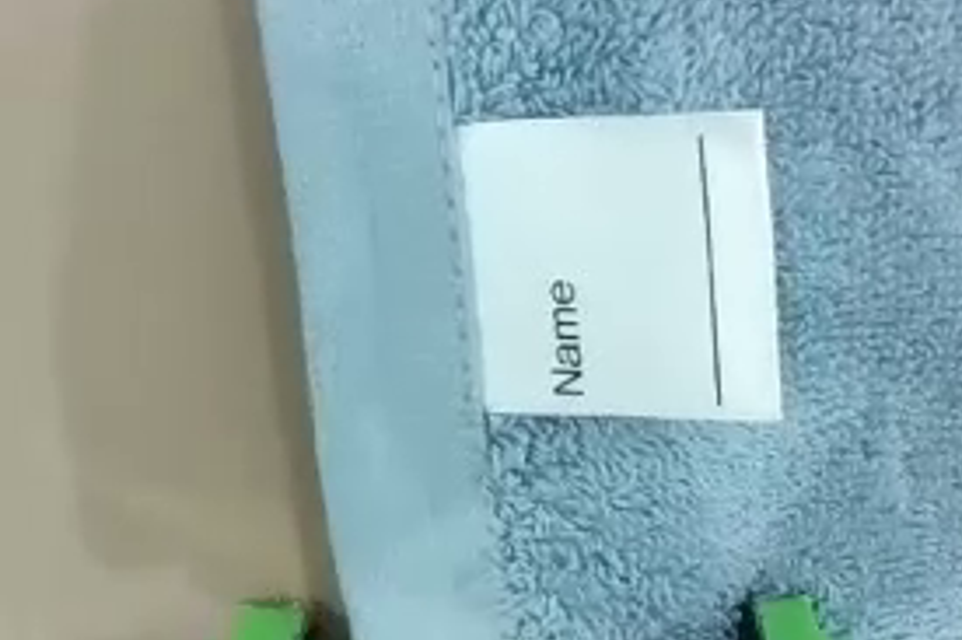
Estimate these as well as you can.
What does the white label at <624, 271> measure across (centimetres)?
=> 3.1 centimetres
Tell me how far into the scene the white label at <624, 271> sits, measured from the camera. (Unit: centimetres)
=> 13.1 centimetres
